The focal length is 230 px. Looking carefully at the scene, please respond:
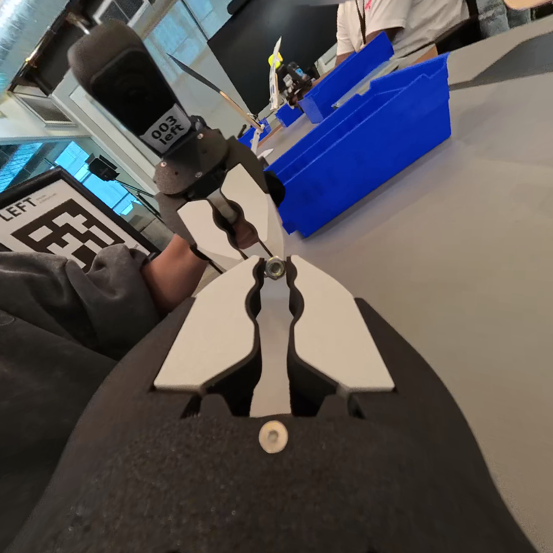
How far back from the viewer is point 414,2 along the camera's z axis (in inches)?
35.05

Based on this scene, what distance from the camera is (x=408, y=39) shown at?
956mm

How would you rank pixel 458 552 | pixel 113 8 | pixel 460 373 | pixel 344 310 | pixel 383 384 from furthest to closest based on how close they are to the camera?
pixel 113 8 > pixel 460 373 > pixel 344 310 > pixel 383 384 > pixel 458 552

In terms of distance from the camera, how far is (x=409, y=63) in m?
0.66

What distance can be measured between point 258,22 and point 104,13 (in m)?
1.97

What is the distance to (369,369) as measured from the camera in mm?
67

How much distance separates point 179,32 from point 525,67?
5.31 metres

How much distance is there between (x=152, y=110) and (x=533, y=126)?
0.40 metres

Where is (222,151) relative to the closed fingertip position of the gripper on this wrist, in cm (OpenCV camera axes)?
(-4.4, -9.5, 5.0)

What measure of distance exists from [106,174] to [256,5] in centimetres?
282.2

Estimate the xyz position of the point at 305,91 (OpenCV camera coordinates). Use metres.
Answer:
(0.138, -0.890, 1.114)

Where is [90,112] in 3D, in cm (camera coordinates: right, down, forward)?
(-311.5, -273.9, 387.5)

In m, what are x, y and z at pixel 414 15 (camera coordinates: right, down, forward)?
(0.539, -1.021, 0.907)

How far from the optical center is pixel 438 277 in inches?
8.37

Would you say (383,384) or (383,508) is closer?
(383,508)

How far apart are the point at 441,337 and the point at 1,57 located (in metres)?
4.12

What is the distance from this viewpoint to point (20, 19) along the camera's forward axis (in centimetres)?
211.4

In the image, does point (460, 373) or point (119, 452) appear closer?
point (119, 452)

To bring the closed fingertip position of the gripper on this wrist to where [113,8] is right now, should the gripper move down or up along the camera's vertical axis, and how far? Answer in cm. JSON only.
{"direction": "up", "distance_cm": 336.8}

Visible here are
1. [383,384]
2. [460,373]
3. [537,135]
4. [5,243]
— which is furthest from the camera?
[5,243]

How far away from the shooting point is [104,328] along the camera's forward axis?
36.0 centimetres

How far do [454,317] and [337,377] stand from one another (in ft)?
0.56

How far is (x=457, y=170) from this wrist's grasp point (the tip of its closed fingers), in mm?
300

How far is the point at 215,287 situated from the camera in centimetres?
10.1

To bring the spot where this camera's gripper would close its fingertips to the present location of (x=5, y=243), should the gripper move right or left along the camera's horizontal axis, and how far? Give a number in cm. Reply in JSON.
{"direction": "left", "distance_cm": 55.6}

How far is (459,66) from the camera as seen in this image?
506mm

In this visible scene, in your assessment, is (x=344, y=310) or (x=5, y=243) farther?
(x=5, y=243)
